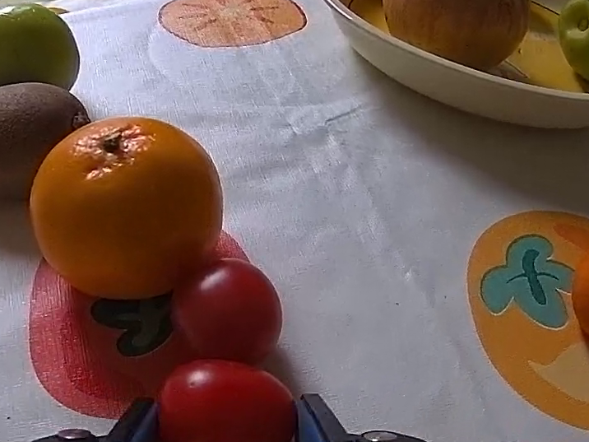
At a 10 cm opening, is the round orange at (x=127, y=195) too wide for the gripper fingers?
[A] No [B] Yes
[A]
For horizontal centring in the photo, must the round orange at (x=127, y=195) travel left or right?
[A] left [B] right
[B]
